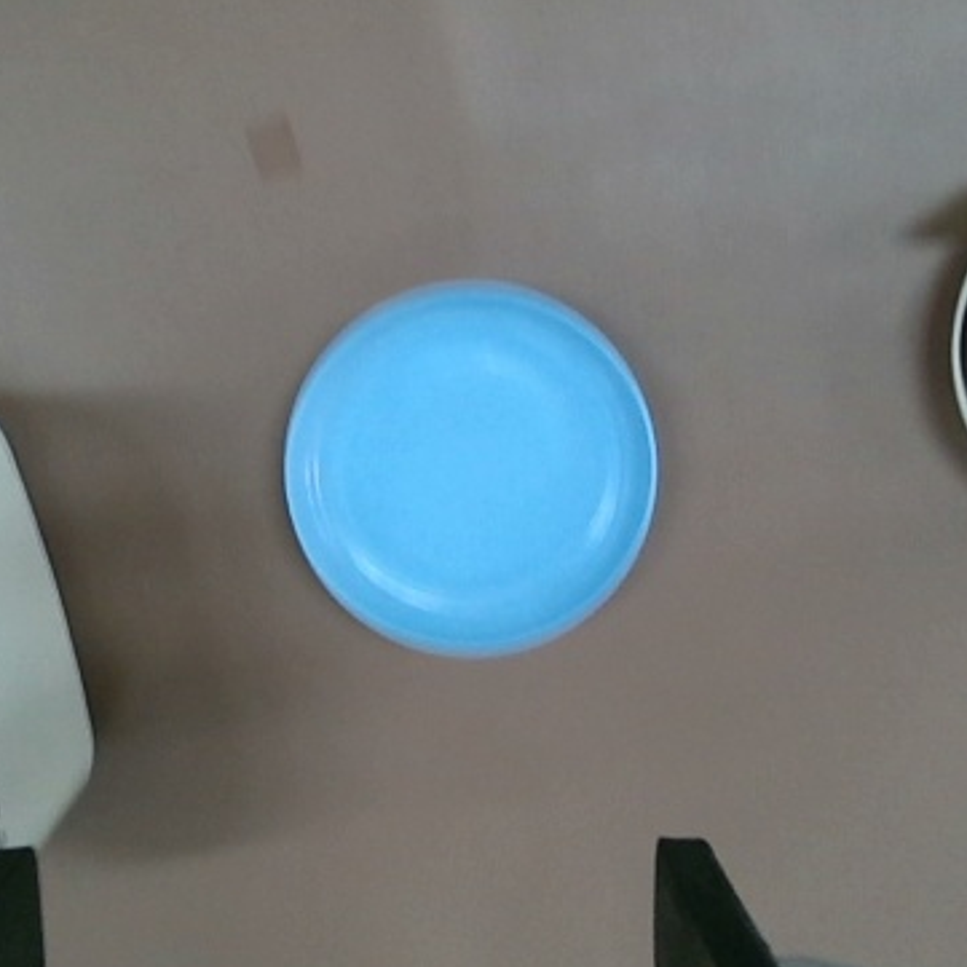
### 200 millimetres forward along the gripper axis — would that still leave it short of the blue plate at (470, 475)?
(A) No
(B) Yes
(B) Yes

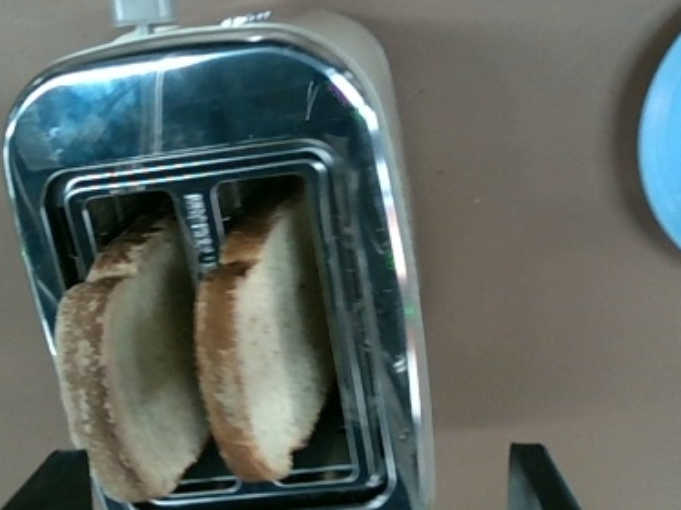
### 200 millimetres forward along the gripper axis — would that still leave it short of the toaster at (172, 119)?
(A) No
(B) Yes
(A) No

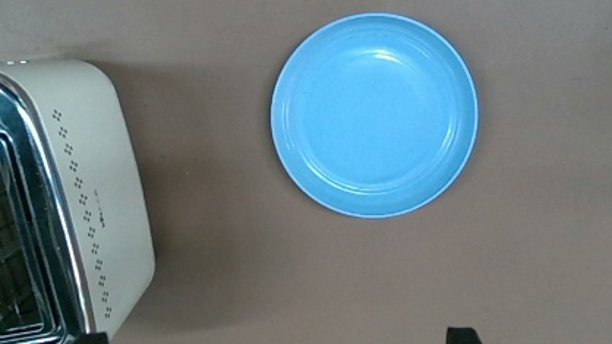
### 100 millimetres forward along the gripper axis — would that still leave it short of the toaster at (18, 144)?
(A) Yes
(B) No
(A) Yes

